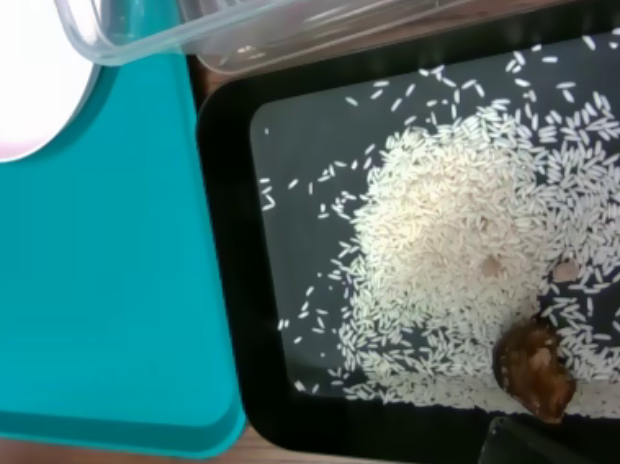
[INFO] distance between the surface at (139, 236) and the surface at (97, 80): 97 mm.
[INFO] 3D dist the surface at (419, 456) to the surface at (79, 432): 242 mm.
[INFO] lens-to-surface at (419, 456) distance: 267 mm.
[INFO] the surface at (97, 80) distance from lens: 306 mm.
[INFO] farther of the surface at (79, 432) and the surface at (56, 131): The surface at (79, 432).
